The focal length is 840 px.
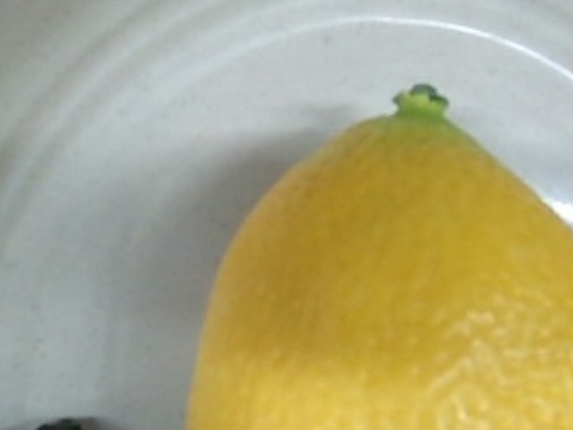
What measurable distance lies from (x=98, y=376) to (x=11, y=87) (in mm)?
50

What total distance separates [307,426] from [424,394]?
0.014m

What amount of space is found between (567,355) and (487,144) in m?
0.063

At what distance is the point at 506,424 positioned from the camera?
9.9 cm

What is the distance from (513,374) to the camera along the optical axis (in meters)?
0.100

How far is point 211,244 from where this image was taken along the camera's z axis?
0.151 m

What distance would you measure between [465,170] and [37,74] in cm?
7.0

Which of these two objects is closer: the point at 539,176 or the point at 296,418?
the point at 296,418

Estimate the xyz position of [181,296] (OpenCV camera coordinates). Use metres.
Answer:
(-0.018, 0.014, 0.151)

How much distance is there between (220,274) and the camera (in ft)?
0.403

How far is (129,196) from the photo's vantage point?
0.485ft

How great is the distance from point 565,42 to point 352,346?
8.5 centimetres

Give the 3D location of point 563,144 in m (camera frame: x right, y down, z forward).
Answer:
(0.054, -0.014, 0.159)

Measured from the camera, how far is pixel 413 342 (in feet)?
0.329

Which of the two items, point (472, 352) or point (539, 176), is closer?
point (472, 352)

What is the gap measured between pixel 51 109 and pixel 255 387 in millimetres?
61

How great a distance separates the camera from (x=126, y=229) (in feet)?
0.487

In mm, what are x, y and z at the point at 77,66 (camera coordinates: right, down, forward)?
(-34, -24, 140)

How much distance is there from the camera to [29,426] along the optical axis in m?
0.147

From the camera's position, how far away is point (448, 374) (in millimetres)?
99
